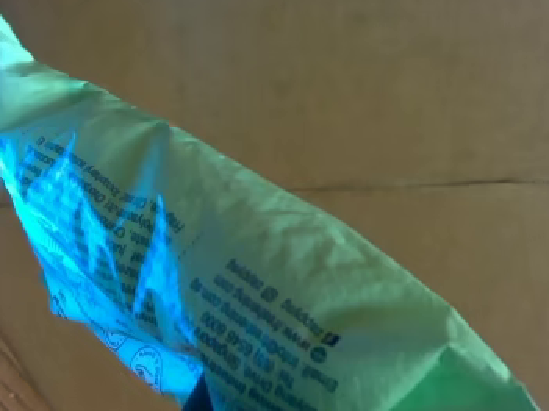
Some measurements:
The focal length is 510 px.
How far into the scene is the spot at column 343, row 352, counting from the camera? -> approx. 0.067 m
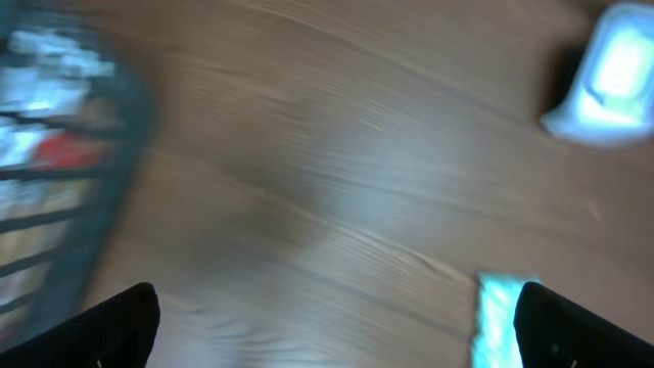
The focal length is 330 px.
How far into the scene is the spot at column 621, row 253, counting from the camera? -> approx. 0.443 m
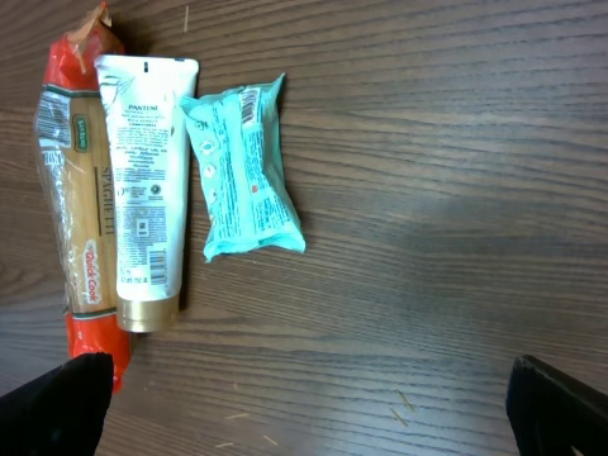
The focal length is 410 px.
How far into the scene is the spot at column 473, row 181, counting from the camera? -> approx. 0.265 m
